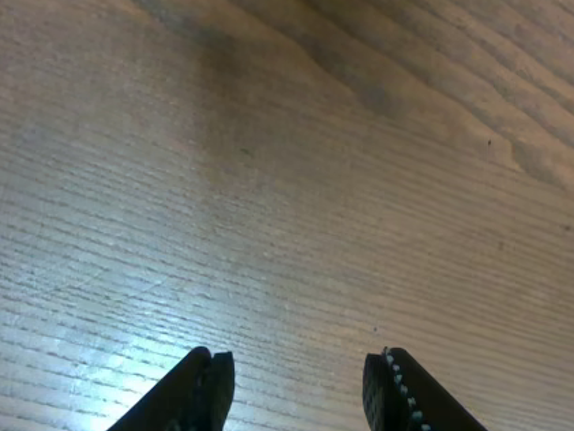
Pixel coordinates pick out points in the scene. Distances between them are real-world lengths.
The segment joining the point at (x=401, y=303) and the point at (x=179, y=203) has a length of 11 centimeters.
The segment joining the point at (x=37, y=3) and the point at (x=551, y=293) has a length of 26 centimeters.
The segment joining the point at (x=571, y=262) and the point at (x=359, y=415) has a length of 13 centimeters.
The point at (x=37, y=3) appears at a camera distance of 16 centimeters.
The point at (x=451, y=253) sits 21 centimeters from the camera.
